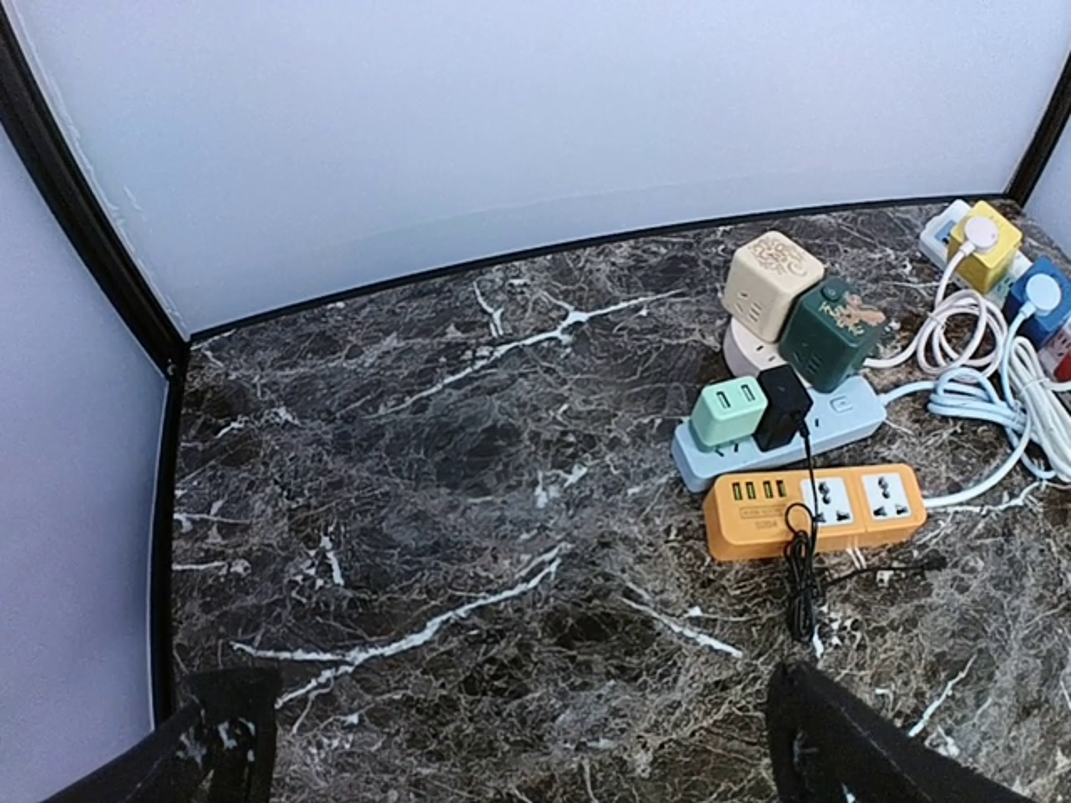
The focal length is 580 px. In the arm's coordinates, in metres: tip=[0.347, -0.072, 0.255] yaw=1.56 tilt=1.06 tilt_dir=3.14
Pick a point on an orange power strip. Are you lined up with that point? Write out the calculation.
Orange power strip: at (867, 502)
Where the gripper would land if lowered vertically: (541, 754)
Gap right in the image ≈ 0.223 m
Gap up in the image ≈ 0.134 m
Image right, in the arm's axes = (cos(yaw), sin(yaw)) = (cos(1.56), sin(1.56)) = (0.011, 1.000)
Image up, in the arm's axes = (-sin(yaw), cos(yaw)) = (-1.000, 0.011)
Move = gap right * image right + gap up * image up = 0.223 * (0.011, 1.000) + 0.134 * (-1.000, 0.011) = (-0.132, 0.224) m
Goal = tip + move = (0.347, -0.072) + (-0.132, 0.224) = (0.215, 0.152) m
Length of the move = sqrt((-0.132)^2 + 0.224^2) = 0.260 m
Lined up (within 0.02 m)? 0.260 >= 0.02, so no
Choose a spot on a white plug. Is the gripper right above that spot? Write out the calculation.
White plug: at (772, 271)
Where the gripper would land if lowered vertically: (541, 754)
Gap right in the image ≈ 0.174 m
Gap up in the image ≈ 0.290 m
Image right, in the arm's axes = (cos(yaw), sin(yaw)) = (cos(1.56), sin(1.56)) = (0.011, 1.000)
Image up, in the arm's axes = (-sin(yaw), cos(yaw)) = (-1.000, 0.011)
Move = gap right * image right + gap up * image up = 0.174 * (0.011, 1.000) + 0.290 * (-1.000, 0.011) = (-0.288, 0.177) m
Goal = tip + move = (0.347, -0.072) + (-0.288, 0.177) = (0.059, 0.105) m
Length of the move = sqrt((-0.288)^2 + 0.177^2) = 0.338 m
Lined up (within 0.02 m)? 0.338 >= 0.02, so no
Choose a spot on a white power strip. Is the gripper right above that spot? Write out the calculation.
White power strip: at (845, 417)
Where the gripper would land if lowered vertically: (541, 754)
Gap right in the image ≈ 0.231 m
Gap up in the image ≈ 0.206 m
Image right, in the arm's axes = (cos(yaw), sin(yaw)) = (cos(1.56), sin(1.56)) = (0.011, 1.000)
Image up, in the arm's axes = (-sin(yaw), cos(yaw)) = (-1.000, 0.011)
Move = gap right * image right + gap up * image up = 0.231 * (0.011, 1.000) + 0.206 * (-1.000, 0.011) = (-0.203, 0.233) m
Goal = tip + move = (0.347, -0.072) + (-0.203, 0.233) = (0.144, 0.161) m
Length of the move = sqrt((-0.203)^2 + 0.233^2) = 0.309 m
Lined up (within 0.02 m)? 0.309 >= 0.02, so no
